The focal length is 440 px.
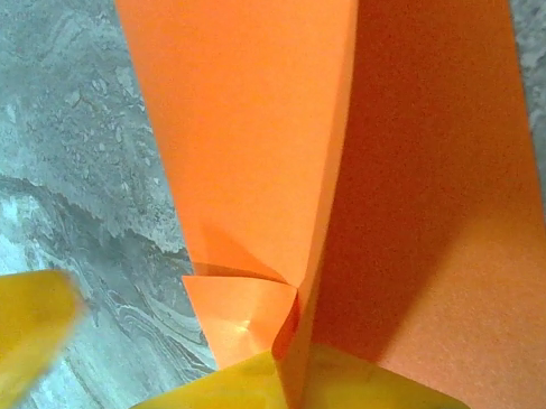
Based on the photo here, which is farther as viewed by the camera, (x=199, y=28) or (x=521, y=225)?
(x=199, y=28)

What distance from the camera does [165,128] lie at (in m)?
0.127

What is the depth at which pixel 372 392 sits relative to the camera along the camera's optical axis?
71 millimetres

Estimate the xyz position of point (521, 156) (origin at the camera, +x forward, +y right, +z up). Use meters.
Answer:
(0.062, 0.036, 0.007)

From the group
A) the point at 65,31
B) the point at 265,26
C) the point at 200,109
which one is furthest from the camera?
the point at 65,31

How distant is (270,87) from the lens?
9.3cm

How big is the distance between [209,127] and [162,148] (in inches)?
1.03

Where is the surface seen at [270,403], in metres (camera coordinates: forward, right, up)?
(0.068, 0.000, -0.031)

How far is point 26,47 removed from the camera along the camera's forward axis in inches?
7.41

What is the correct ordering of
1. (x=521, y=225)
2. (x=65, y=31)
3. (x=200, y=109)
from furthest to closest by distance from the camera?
1. (x=65, y=31)
2. (x=200, y=109)
3. (x=521, y=225)

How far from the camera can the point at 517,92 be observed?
60 mm

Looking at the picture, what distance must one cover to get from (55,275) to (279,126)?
0.083m

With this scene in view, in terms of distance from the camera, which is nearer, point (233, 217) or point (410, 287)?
point (410, 287)

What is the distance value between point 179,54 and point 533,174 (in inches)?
3.40

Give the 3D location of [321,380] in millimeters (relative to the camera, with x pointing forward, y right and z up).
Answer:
(74, 8, -30)

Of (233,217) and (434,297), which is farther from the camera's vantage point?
(233,217)

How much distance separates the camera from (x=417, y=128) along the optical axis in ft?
0.236

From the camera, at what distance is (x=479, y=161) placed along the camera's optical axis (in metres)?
0.066

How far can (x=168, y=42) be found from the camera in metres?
0.114

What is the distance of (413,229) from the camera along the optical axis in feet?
0.255

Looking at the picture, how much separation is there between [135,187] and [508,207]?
12.1 centimetres

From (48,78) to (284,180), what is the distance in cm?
13.2

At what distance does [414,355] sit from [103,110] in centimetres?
12.7
